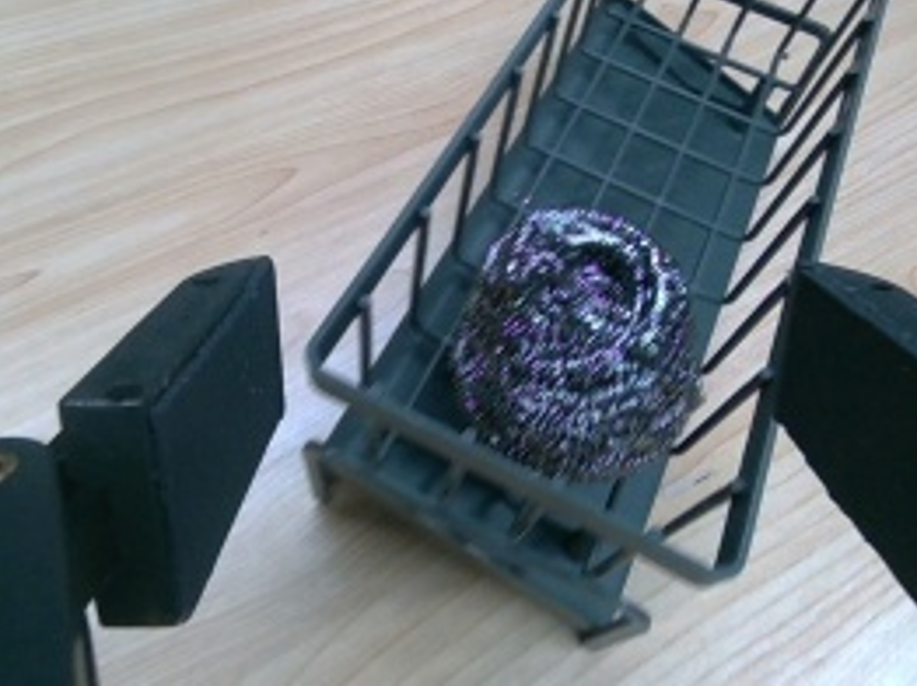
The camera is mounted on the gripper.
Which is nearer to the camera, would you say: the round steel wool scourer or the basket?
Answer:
The round steel wool scourer
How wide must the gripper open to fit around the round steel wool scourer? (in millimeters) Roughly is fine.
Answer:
53 mm
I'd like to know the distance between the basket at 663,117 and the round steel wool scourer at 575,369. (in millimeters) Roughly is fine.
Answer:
154 mm
